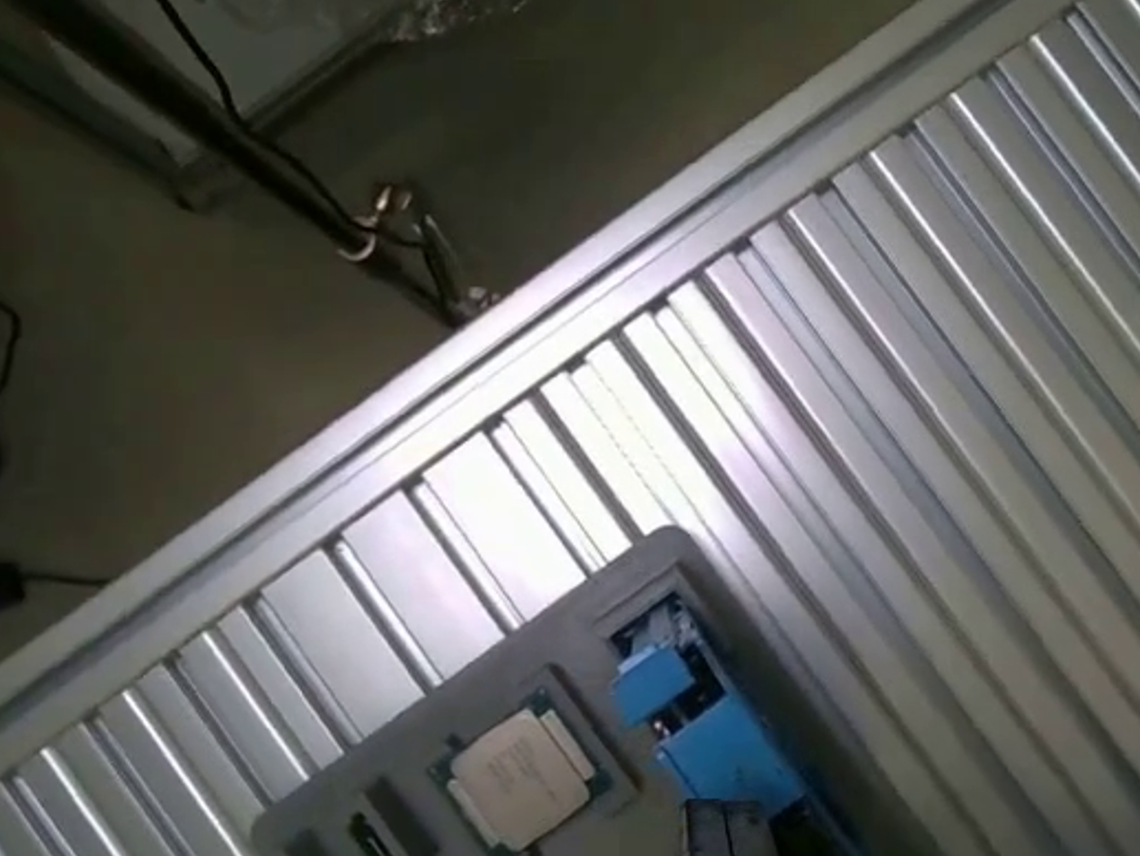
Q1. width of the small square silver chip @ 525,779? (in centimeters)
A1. 4.7 centimeters

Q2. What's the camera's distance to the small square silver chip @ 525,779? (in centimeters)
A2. 31.2 centimeters

